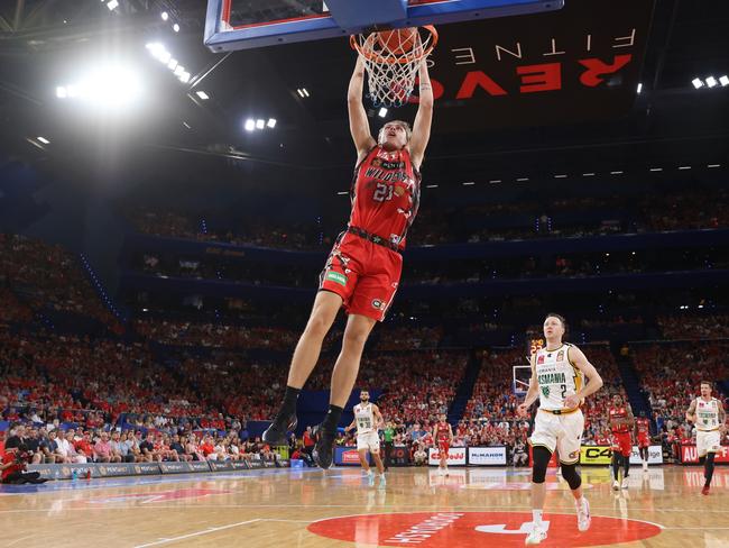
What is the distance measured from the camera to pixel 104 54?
22219mm

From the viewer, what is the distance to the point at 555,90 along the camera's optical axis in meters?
23.4

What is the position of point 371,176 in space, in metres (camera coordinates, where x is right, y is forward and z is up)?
(0.06, 5.42, 0.80)

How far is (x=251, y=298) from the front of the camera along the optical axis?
42.9 metres

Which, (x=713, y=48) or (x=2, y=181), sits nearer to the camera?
(x=713, y=48)

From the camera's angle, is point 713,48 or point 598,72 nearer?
point 598,72

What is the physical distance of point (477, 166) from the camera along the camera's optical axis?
41.4m

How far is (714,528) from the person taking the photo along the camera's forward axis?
311 inches

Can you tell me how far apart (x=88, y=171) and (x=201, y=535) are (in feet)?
110

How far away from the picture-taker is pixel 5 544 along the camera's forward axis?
6566 mm

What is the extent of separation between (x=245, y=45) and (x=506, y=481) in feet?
46.1

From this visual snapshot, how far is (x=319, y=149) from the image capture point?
39.3 metres

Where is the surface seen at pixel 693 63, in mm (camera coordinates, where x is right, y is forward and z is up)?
(14487, 29000, 9255)

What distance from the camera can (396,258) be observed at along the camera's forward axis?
5.37 m

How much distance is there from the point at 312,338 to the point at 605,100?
2257cm

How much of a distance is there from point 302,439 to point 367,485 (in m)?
17.0

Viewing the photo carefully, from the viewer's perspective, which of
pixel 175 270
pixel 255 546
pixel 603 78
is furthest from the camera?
pixel 175 270

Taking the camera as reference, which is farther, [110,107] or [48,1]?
[110,107]

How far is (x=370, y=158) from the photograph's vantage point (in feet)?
18.1

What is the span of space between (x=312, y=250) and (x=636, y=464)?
2225 centimetres

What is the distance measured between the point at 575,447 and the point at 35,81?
26.2 meters

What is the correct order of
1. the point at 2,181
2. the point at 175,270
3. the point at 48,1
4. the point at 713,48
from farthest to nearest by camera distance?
the point at 175,270, the point at 2,181, the point at 713,48, the point at 48,1

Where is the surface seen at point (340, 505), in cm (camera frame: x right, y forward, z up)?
(-40, 1084, -381)
